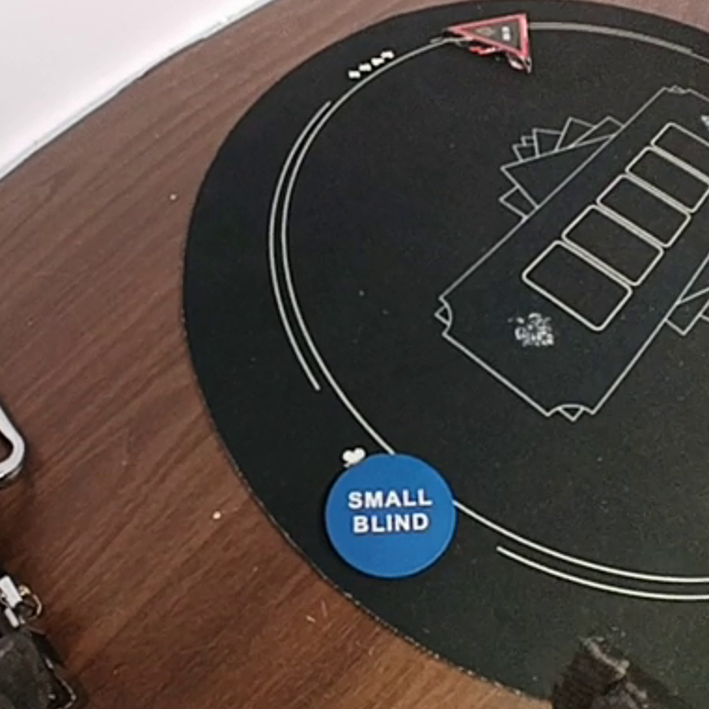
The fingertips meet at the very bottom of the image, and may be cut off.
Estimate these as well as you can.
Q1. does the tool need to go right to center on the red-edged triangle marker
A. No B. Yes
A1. B

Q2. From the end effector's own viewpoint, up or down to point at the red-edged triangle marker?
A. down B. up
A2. B

